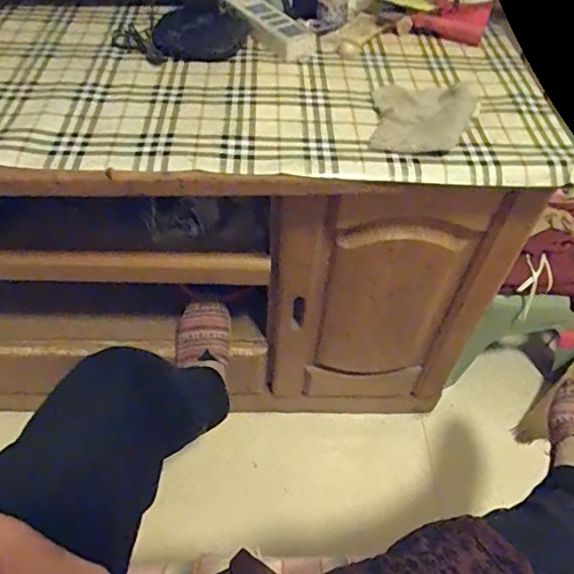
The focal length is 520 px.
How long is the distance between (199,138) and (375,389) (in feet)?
2.144

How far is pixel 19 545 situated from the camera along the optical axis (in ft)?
1.129

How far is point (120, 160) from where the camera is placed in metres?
0.582

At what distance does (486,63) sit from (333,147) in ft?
1.105

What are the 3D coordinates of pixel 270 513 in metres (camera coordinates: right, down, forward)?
(-0.032, 0.442, 1.008)

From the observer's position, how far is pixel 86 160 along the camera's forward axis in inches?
22.88

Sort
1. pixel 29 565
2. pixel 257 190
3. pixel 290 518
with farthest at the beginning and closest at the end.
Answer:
pixel 290 518 > pixel 257 190 > pixel 29 565

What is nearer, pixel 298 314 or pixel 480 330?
pixel 298 314

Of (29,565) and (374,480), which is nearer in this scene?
(29,565)

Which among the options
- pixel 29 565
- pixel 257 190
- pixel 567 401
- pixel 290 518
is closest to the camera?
pixel 29 565

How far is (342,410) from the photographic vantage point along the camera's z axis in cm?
114.4

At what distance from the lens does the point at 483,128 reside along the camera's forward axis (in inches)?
26.16

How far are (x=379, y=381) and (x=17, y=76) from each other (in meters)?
0.800

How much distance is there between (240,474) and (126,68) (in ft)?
2.527

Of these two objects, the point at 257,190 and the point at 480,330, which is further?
the point at 480,330

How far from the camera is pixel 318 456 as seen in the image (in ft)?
3.626

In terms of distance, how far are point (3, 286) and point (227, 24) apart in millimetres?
552

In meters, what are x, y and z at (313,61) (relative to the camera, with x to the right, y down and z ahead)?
(0.038, -0.330, 0.756)

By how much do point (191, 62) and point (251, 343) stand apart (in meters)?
0.478

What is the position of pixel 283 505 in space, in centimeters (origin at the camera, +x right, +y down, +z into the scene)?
(-0.8, 43.3, 102.3)

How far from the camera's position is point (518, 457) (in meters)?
1.097

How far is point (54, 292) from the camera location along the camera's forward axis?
3.082 feet

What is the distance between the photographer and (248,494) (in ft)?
3.361
